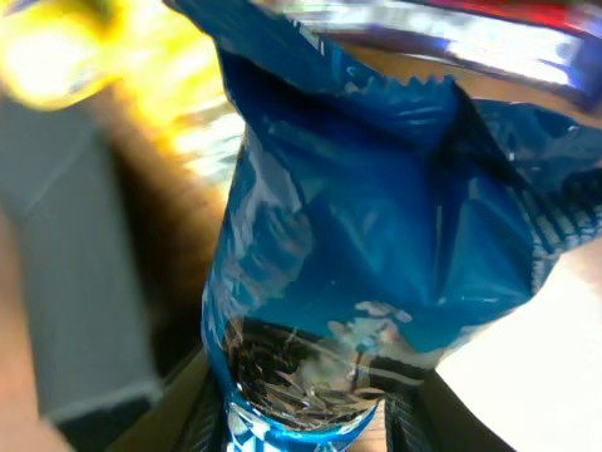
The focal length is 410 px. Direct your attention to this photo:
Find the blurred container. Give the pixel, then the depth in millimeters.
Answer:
(65, 263), 334 millimeters

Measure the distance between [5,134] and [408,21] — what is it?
34.9cm

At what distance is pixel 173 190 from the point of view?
0.282m

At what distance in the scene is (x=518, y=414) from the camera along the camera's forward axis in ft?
0.775

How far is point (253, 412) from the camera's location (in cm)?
7.6

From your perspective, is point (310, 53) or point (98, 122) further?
point (98, 122)

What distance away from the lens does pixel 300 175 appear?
2.34 inches

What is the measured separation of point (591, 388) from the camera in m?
0.211

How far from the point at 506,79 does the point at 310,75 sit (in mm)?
127

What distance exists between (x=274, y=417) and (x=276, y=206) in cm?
4.1

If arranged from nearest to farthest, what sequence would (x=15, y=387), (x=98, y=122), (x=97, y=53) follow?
1. (x=97, y=53)
2. (x=98, y=122)
3. (x=15, y=387)

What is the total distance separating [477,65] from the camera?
0.154 metres

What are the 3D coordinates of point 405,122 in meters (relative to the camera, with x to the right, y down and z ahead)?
(0.017, -0.016, 0.064)

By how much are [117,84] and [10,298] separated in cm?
34.8

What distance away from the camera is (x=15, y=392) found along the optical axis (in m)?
0.593

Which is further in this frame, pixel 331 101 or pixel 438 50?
pixel 438 50

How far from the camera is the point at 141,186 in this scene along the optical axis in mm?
296

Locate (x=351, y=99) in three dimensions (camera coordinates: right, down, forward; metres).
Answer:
(0.008, -0.019, 0.063)
